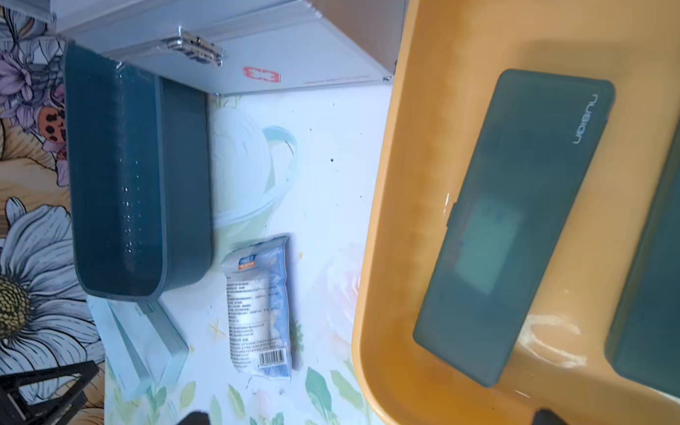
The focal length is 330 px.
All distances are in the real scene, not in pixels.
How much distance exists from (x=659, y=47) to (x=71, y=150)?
2.207ft

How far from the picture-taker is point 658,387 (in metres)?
0.165

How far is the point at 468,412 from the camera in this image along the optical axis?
0.225 m

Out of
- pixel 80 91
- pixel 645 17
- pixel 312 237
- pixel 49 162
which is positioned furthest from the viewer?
pixel 49 162

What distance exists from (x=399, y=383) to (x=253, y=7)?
0.253m

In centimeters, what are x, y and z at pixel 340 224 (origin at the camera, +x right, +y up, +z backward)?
(0.2, -1.3, -32.9)

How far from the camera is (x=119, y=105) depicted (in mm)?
571

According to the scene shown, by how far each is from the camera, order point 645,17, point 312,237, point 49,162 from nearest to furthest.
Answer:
point 645,17 < point 312,237 < point 49,162

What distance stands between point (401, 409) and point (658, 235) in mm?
186

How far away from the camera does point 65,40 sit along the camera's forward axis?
0.307 m

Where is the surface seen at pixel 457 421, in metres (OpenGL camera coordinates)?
(0.083, -0.138, -0.219)

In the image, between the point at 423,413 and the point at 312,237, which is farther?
the point at 312,237

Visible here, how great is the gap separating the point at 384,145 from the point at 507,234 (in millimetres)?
100

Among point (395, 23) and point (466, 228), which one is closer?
point (466, 228)

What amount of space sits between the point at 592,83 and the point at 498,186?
0.242 feet

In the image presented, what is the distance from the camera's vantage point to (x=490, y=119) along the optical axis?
0.218 metres

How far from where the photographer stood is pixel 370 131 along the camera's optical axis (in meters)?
0.309

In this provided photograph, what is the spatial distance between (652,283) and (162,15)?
0.334 m

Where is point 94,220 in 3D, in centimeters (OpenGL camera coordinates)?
(-36.8, -1.4, -53.6)

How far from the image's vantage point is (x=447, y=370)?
0.850ft

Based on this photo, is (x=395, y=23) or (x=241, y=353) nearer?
(x=395, y=23)

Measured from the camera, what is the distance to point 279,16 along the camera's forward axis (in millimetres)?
209

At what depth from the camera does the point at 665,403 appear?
0.181 metres
